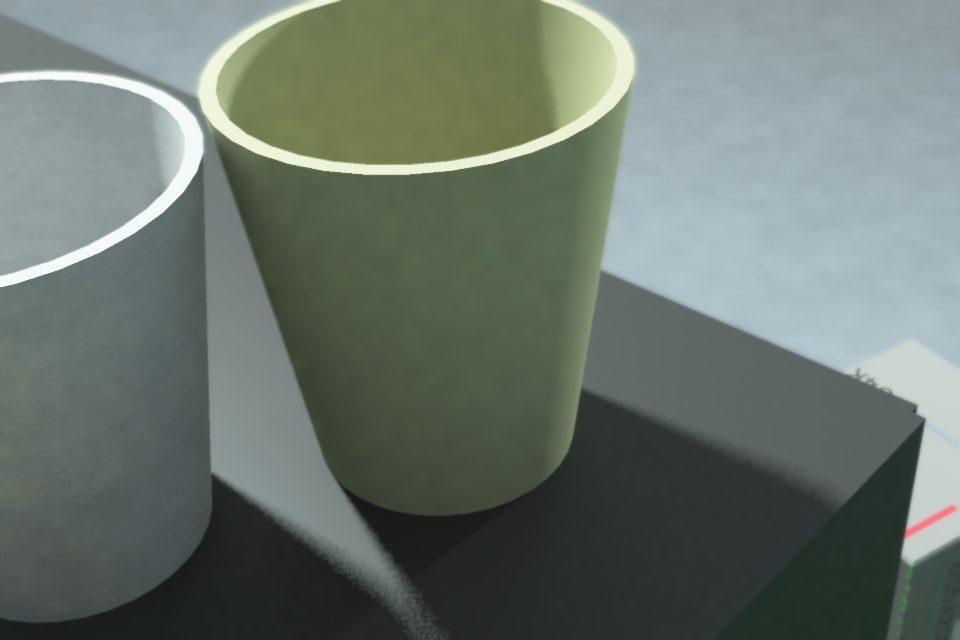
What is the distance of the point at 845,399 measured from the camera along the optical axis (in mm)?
302

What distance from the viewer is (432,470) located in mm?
270

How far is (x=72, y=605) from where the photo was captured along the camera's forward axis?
0.848 ft

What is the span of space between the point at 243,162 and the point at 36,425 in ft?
0.180

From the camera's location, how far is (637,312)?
332mm

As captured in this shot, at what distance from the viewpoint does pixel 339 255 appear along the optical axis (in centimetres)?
23.5

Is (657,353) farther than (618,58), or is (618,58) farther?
(657,353)

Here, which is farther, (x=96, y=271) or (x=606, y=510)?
(x=606, y=510)

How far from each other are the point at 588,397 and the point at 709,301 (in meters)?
1.665

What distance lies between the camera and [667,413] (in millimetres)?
302

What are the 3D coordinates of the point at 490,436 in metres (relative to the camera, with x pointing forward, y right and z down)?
(0.265, 0.002, 0.022)

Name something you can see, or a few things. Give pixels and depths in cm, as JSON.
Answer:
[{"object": "cup", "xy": [428, 258], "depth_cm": 23.2}]

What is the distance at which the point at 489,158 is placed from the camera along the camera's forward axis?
22.3 cm

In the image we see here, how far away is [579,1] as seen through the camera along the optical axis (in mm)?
2816

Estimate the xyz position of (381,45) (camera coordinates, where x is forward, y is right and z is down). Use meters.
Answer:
(0.285, -0.020, -0.056)

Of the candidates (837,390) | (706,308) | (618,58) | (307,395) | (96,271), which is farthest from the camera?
(706,308)

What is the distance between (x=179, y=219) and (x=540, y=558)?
9.6 cm

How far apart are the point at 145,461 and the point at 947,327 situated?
5.780 feet
